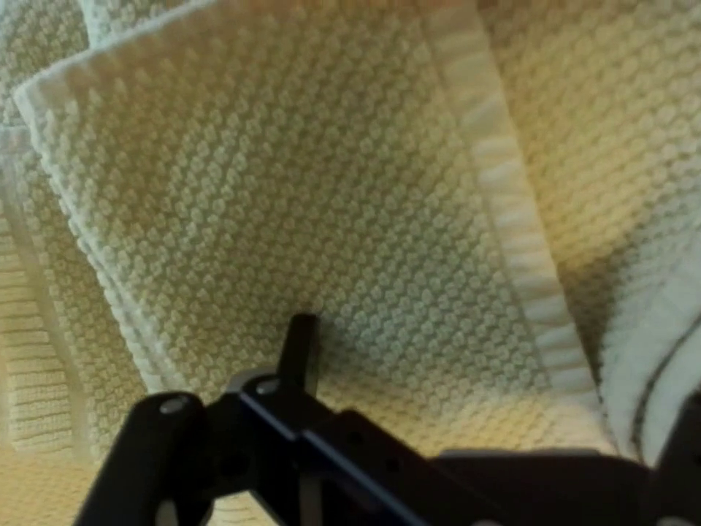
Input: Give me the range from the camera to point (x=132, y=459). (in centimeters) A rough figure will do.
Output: Close to 9 cm.
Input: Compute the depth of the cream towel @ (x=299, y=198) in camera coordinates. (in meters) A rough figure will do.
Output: Close to 0.14 m.
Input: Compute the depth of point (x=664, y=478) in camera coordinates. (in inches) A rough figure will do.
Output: 3 in or so.
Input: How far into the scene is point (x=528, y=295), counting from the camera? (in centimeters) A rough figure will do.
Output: Approximately 14 cm.
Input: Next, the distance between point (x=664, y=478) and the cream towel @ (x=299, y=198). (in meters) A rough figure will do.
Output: approx 0.10 m
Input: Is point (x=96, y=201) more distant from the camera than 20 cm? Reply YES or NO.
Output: NO
